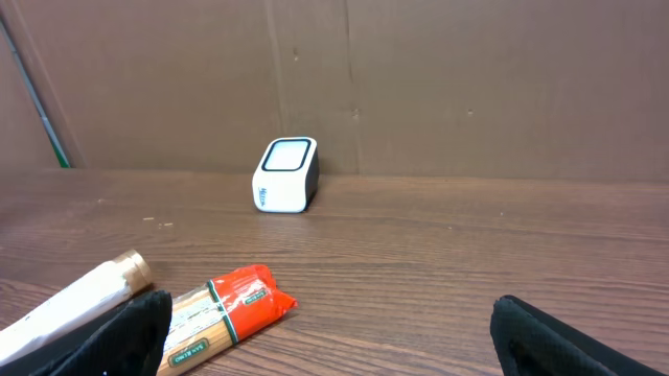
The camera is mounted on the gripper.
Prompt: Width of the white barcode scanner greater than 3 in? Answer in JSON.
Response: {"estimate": true}

